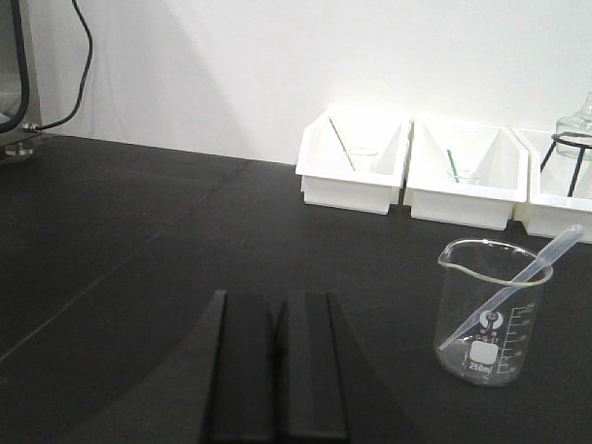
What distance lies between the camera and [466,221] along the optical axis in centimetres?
70.9

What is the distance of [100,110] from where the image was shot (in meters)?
0.97

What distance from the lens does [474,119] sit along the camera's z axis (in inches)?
33.61

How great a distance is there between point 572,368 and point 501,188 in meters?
0.31

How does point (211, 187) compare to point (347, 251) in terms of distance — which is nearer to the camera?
point (347, 251)

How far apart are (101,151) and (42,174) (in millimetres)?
155

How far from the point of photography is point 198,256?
0.57 m

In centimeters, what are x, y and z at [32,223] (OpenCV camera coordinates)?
(-34.3, 0.2, 62.3)

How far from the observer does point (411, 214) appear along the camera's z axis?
72.7 centimetres

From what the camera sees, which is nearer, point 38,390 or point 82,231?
point 38,390

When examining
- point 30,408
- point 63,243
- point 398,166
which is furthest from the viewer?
point 398,166

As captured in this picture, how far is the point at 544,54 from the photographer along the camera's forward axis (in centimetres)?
79.6

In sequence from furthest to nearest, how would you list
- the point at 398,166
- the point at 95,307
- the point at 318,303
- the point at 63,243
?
the point at 398,166, the point at 63,243, the point at 95,307, the point at 318,303

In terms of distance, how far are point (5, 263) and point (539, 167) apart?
668mm

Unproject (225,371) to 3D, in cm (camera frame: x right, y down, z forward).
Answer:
(-1.3, 2.7, 8.7)

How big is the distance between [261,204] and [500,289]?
0.44 m

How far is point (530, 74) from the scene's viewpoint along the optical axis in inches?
31.87

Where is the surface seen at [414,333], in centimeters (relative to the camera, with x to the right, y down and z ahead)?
(10.9, 10.2, 45.2)

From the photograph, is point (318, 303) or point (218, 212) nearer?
point (318, 303)

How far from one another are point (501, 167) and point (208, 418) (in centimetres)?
77.4

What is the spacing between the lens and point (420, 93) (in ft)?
2.79

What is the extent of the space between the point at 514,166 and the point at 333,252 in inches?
11.76

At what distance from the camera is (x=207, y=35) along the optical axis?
87.8cm
